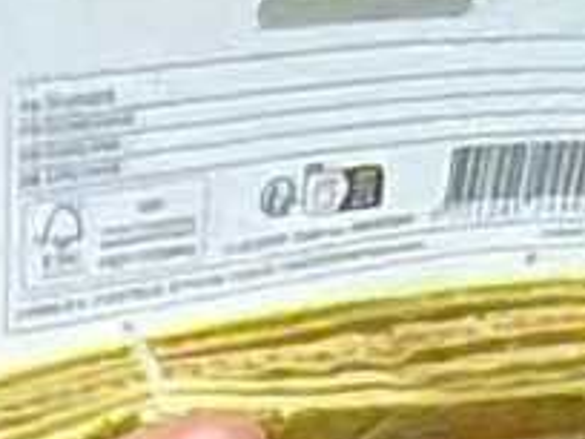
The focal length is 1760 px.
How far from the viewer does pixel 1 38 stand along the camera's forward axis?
8.17 inches

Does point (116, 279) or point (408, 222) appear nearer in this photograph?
point (116, 279)

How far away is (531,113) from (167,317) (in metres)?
0.061

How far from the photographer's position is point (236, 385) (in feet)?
0.751

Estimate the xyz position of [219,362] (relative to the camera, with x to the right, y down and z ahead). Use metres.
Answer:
(-0.010, 0.019, 0.232)

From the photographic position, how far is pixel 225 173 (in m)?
0.232

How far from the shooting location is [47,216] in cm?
21.9

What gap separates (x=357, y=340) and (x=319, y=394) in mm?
13

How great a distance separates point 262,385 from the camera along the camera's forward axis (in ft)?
0.754

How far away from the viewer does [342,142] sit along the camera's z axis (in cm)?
24.0

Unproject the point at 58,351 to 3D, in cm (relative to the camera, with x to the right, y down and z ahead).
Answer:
(-3.0, 1.7, 22.6)

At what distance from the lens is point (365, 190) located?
0.803 ft

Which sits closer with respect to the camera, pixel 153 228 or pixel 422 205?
pixel 153 228

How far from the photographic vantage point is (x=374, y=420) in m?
0.231

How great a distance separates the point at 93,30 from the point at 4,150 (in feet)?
0.059

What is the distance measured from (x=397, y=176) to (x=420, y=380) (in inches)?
1.15

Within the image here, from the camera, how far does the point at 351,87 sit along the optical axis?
238 mm

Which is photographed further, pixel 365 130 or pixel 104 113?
pixel 365 130

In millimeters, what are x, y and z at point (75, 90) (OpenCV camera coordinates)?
(-26, -16, 215)

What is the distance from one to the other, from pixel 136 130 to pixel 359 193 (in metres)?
0.037
